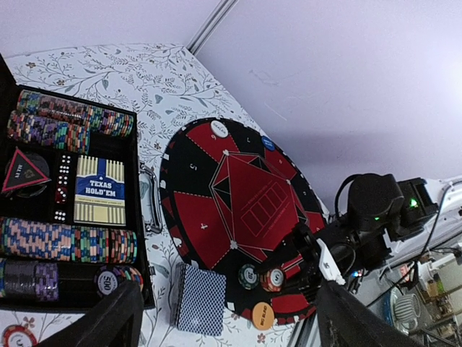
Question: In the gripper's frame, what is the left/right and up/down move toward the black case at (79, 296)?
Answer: It's 161 millimeters left and 125 millimeters down.

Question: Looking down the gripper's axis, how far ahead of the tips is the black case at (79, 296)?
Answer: It's 67 millimeters.

